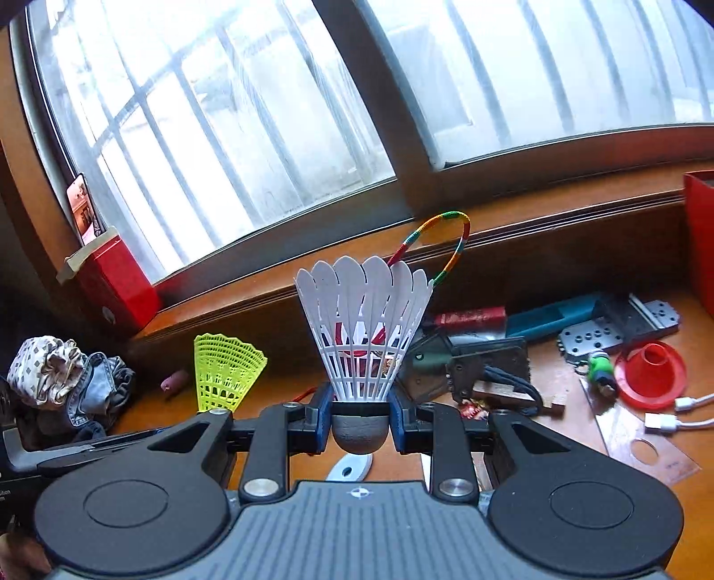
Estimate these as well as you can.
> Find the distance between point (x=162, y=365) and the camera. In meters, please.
0.528
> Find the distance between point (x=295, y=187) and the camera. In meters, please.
0.553
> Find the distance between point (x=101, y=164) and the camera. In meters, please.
0.579
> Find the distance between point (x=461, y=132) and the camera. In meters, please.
0.441
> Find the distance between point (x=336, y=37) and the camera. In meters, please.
0.275
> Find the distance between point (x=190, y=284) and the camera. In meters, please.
0.590
